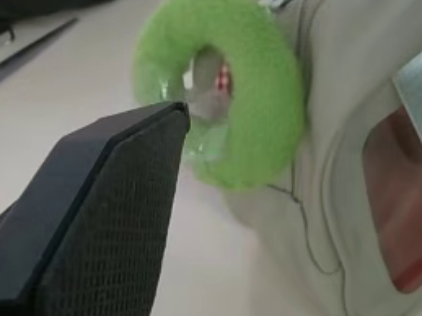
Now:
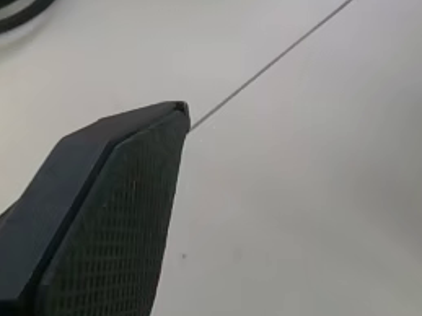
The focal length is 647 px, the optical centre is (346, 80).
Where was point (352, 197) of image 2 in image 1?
[176, 301]
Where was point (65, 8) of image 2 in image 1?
out of view
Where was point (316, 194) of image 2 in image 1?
hidden
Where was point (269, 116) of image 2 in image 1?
hidden
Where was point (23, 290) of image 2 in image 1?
on the gripper
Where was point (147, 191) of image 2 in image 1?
on the gripper
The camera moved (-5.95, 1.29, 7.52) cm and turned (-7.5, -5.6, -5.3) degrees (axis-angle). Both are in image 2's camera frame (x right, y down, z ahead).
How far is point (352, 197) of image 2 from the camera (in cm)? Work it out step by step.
Match in image 1: (176, 301)
Lens distortion: small
With the camera's turn undone = (176, 301) rotated by (7.5, 5.6, 5.3) degrees = (232, 194)
Shift in x = 232 − 352 = -120 px
Pixels from centre = 232 − 346 = -114 px
Depth = (focal length × move right − pixels from centre × move ahead) / shift = (647 × (-5.95) − (-114) × 7.52) / (-120) = (-3849.65 − (-857.28)) / (-120) = -2992.37 / (-120) = 24.9 cm
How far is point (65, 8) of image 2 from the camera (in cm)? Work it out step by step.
Match in image 1: out of view, so can't triangulate
Depth by eye ≈ 32.8 cm
